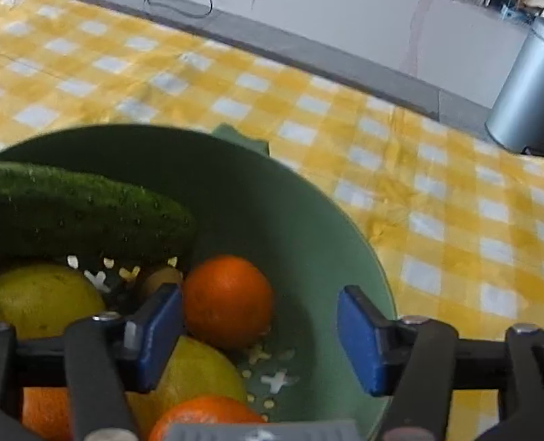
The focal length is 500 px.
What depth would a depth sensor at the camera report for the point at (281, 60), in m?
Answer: The depth is 1.471 metres.
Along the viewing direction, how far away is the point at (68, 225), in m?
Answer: Close to 0.192 metres.
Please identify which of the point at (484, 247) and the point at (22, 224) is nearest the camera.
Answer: The closer one is the point at (22, 224).
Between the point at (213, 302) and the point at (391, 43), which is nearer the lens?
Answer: The point at (213, 302) is nearer.
